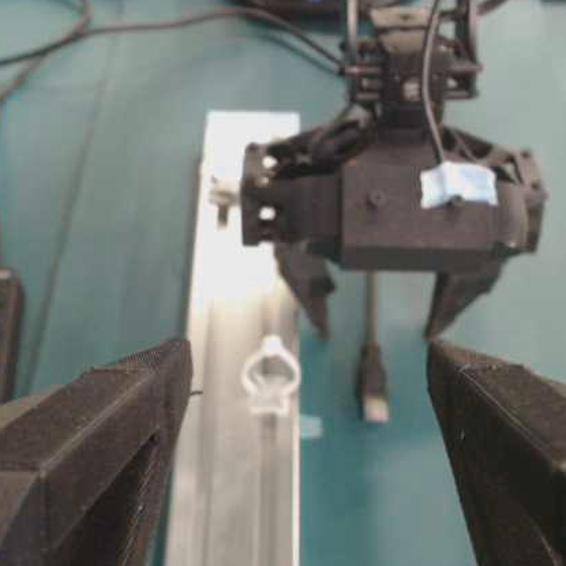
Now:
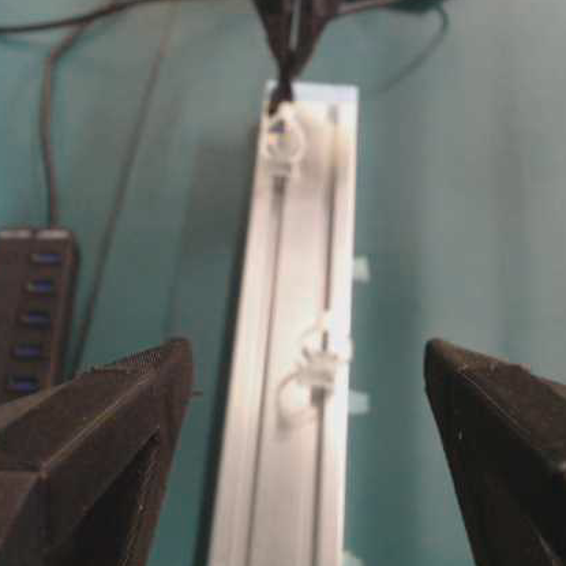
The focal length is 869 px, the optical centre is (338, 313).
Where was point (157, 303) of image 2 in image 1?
[104, 338]
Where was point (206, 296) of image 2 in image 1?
[154, 329]
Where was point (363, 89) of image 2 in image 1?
[303, 114]
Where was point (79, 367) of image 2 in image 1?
hidden
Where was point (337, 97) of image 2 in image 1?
[279, 123]
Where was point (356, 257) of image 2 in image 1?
hidden
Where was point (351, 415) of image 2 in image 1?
[302, 439]
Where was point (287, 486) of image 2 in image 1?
[238, 515]
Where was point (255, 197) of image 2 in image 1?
[199, 228]
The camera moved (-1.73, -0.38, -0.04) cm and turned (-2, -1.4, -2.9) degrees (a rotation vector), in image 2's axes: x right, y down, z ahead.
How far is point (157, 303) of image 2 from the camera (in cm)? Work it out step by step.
Same point in image 1: (104, 338)
Lens distortion: small
Corrected for the turn = (104, 338) rotated by (2, 1.4, 2.9) degrees = (126, 296)
Parallax in x = 126 - 157 = -31 px
Pixels from centre = 126 - 338 = -212 px
Depth = (focal length * move right - pixels from centre * move ahead) / parallax = (869 * (-1.73) - (-212) * (-0.04)) / (-31) = (-1503.37 - 8.48) / (-31) = -1511.85 / (-31) = 48.8 cm
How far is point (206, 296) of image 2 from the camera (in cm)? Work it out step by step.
Same point in image 1: (154, 329)
Lens distortion: small
Corrected for the turn = (154, 329) rotated by (2, 1.4, 2.9) degrees = (176, 290)
Parallax in x = 176 - 206 = -30 px
Pixels from centre = 176 - 338 = -162 px
Depth = (focal length * move right - pixels from centre * move ahead) / parallax = (869 * (-1.73) - (-162) * (-0.04)) / (-30) = (-1503.37 - 6.48) / (-30) = -1509.85 / (-30) = 50.3 cm
